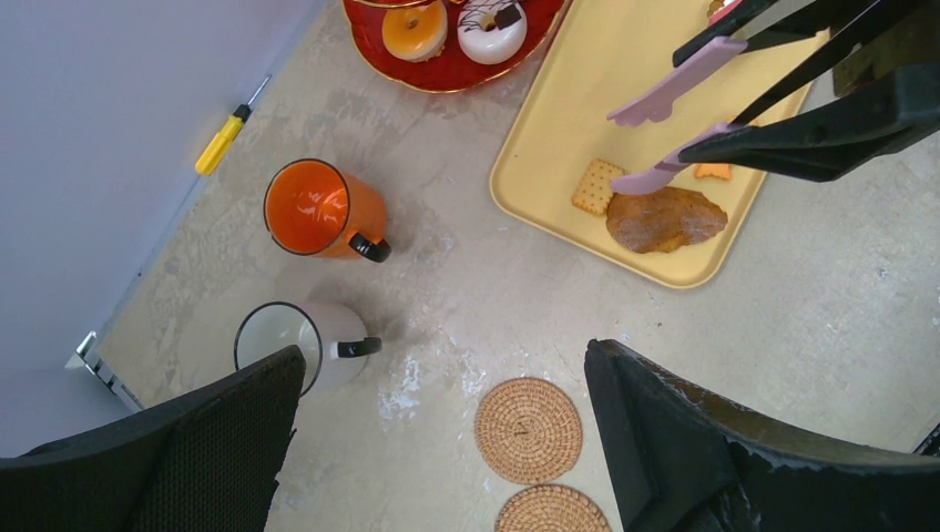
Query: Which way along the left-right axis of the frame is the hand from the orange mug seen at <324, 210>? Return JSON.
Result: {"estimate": "right"}
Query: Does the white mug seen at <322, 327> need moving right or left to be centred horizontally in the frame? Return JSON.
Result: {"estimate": "right"}
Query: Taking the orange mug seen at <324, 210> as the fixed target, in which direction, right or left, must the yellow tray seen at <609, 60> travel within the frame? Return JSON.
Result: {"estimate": "left"}
